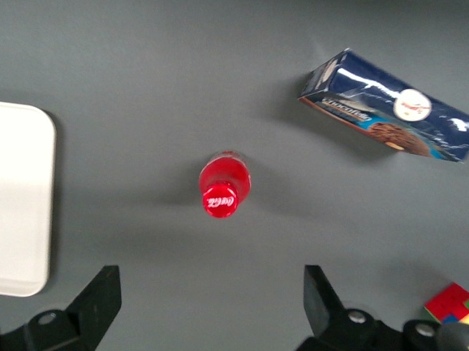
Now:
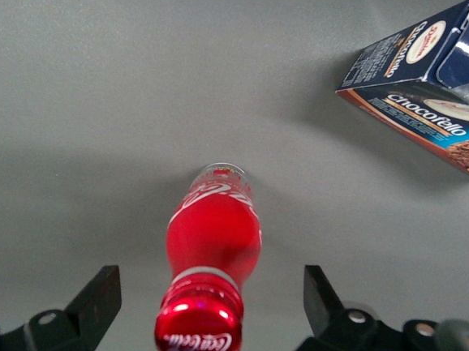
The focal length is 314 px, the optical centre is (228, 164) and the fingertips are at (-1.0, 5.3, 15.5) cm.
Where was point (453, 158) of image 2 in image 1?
[373, 136]
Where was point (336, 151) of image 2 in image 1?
[301, 137]
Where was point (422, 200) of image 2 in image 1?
[362, 167]
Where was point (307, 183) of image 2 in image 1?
[284, 160]
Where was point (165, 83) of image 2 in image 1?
[188, 100]
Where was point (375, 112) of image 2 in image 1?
[321, 110]
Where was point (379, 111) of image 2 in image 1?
[323, 109]
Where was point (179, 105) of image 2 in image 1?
[198, 114]
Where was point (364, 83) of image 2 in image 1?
[308, 93]
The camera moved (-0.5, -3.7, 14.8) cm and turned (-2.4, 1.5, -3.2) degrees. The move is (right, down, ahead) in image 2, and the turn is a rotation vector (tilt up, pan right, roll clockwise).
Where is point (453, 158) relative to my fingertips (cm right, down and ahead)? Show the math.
Same point in image 1: (373, 136)
Lens distortion: small
Corrected for the turn = (373, 136) rotated by (2.4, -1.5, 3.2) degrees = (365, 131)
Disparity in x = 365 - 453 = -88 px
Pixels from centre = 365 - 228 = 137 px
Depth = (focal length * move right - pixels from centre * move ahead) / disparity = (314 * (-0.5) - 137 * 14.8) / (-88) = (-157 - 2027.6) / (-88) = -2184.6 / (-88) = 24.8 cm
Right of the camera: about 18.0 cm
Down from the camera: about -0.4 cm
Offset = (right, down, depth) - fingertips = (18.0, -0.4, 24.8) - (-1.0, 5.3, 15.5) = (19.0, -5.7, 9.3) cm
Would closing now pinch that exact spot? no
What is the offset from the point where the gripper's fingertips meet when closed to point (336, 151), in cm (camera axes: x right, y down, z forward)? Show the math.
Same point in image 1: (301, 137)
Lens distortion: small
Corrected for the turn = (301, 137) rotated by (2.4, -1.5, 3.2) degrees = (294, 128)
Disparity in x = 294 - 336 = -42 px
Pixels from centre = 294 - 228 = 66 px
Depth = (focal length * move right - pixels from centre * move ahead) / disparity = (314 * (-0.5) - 66 * 14.8) / (-42) = (-157 - 976.8) / (-42) = -1133.8 / (-42) = 27.0 cm
Right of the camera = (x - centre x) * depth / focal length = (336 - 228) * 27.0 / 314 = 9.3 cm
Down from the camera = (y - centre y) * depth / focal length = (151 - 164) * 27.0 / 314 = -1.1 cm
Offset = (right, down, depth) - fingertips = (9.3, -1.1, 27.0) - (-1.0, 5.3, 15.5) = (10.3, -6.4, 11.5) cm
Would closing now pinch that exact spot? no
